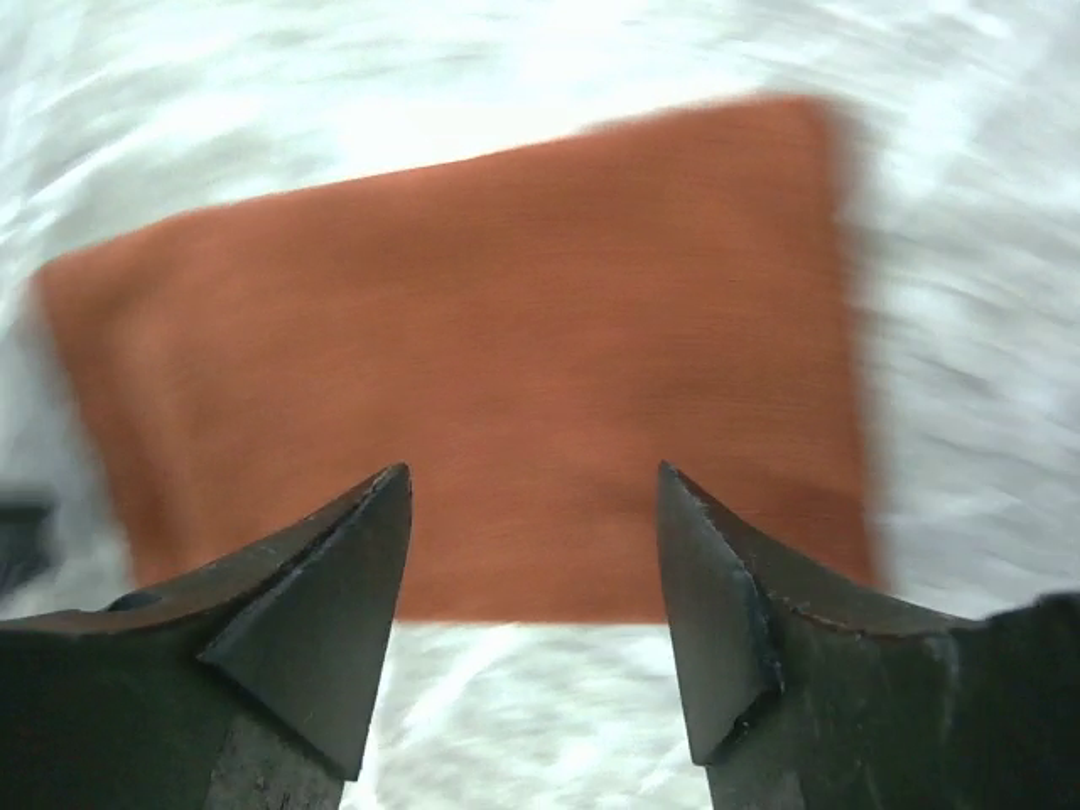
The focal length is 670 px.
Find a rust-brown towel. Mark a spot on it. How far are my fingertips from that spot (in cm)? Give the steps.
Where the fingertips would meet: at (529, 484), depth ≈ 14.9 cm
Rust-brown towel: at (537, 321), depth ≈ 21.6 cm
Forward = object depth − fingertip depth = 21.6 − 14.9 = 6.7 cm
Right of the fingertips ≈ 0.0 cm
Down from the fingertips ≈ -4.4 cm
Total distance = √(forward² + right² + down²) = √(6.7² + 0.0² + (-4.4)²) = 8.0 cm
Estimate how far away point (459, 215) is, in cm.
21.9
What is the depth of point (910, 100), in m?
0.186
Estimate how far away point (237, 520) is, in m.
0.262
